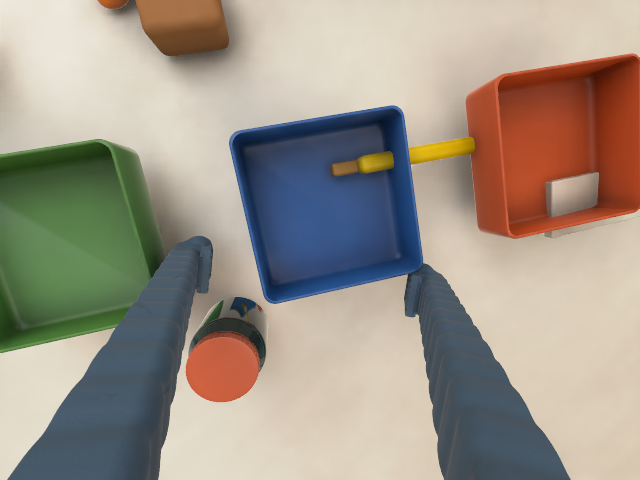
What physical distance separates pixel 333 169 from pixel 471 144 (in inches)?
5.32

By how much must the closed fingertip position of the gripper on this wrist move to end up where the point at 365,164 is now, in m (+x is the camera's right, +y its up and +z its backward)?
(0.050, 0.100, 0.029)

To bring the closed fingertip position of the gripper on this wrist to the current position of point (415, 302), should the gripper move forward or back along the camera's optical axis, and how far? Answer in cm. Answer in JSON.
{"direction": "back", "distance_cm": 3.7}

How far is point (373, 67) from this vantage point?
322 mm

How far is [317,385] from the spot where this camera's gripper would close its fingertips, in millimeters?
156

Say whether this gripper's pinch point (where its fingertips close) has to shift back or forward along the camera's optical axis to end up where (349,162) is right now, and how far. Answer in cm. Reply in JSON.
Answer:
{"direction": "back", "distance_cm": 2.7}

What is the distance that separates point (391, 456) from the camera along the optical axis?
39.4 centimetres

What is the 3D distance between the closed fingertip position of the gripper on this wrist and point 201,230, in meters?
0.126

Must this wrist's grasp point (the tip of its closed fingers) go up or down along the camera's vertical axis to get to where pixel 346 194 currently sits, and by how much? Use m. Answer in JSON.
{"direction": "up", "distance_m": 0.076}

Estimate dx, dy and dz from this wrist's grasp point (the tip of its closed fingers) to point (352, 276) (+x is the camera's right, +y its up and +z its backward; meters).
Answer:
(0.039, -0.001, 0.024)

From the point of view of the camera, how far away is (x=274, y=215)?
283mm

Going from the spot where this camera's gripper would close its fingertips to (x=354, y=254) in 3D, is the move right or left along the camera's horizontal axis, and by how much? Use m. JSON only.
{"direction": "right", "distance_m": 0.043}

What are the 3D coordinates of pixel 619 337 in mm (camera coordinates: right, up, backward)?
(409, -133, -416)

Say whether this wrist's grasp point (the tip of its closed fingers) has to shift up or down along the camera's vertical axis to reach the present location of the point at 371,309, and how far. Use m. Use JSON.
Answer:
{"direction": "down", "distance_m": 0.050}

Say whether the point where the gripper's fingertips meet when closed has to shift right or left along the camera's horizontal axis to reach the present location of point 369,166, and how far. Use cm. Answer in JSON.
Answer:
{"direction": "right", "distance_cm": 5.4}

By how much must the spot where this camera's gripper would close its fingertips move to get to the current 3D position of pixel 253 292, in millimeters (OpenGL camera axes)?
(-65, -26, -38)

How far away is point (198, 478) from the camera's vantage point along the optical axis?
1.190ft

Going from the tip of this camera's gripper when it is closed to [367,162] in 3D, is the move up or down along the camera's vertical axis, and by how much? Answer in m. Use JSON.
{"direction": "up", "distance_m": 0.102}

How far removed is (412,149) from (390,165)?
1.01 inches
